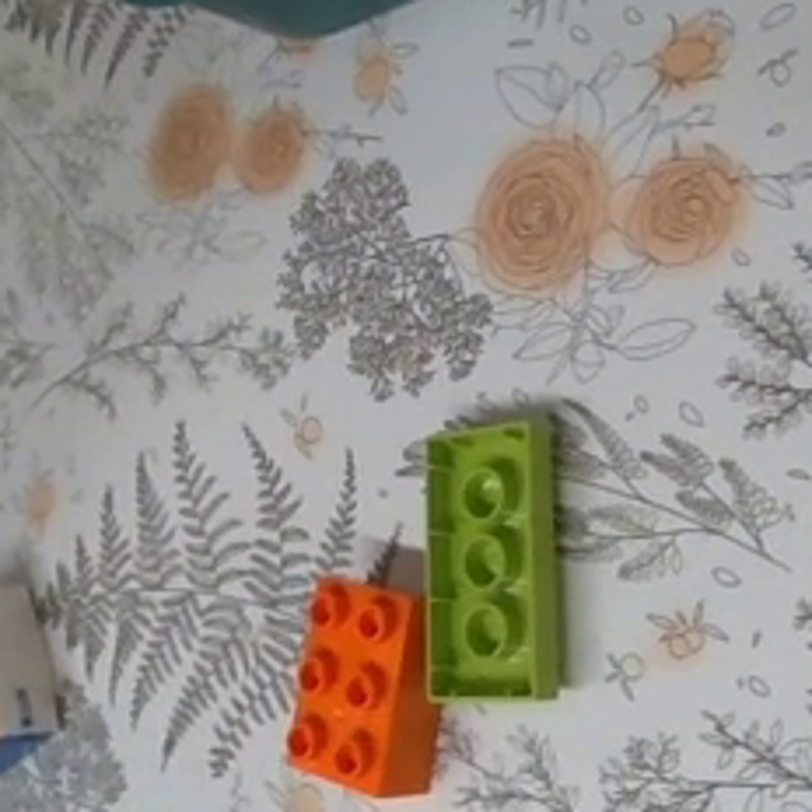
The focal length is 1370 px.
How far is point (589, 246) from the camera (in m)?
0.334
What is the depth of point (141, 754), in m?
0.403
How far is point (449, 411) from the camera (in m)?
0.352
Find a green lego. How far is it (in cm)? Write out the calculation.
Pixel: (495, 558)
Opposite edges: (488, 422), (498, 698)
Size in pixels = √((498 − 488)² + (698 − 422)²) = 276 px
Physical size ≈ 6.5 cm
Depth = focal length × physical size ÷ size in pixels = 1370 × 6.5 ÷ 276 = 32.3 cm
